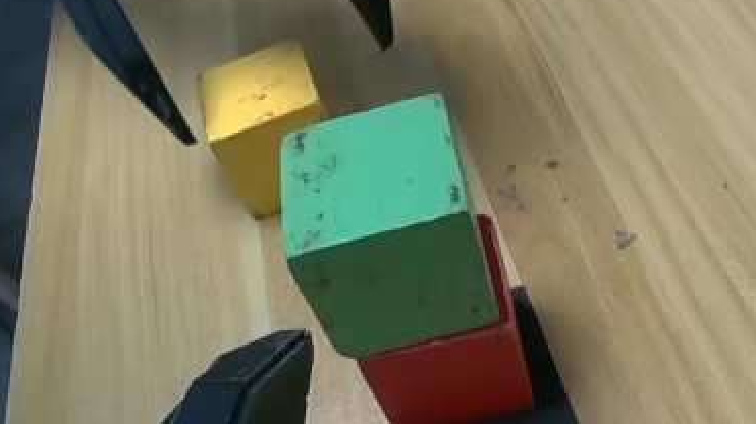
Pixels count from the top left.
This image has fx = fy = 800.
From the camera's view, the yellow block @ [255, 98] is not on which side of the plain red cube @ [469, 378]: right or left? Right.
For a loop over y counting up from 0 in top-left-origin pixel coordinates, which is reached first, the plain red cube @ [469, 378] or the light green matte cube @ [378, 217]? The light green matte cube.
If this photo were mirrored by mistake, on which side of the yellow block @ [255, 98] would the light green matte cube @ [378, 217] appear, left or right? Left.
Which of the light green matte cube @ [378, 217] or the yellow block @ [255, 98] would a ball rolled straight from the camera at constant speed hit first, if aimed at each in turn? The light green matte cube.
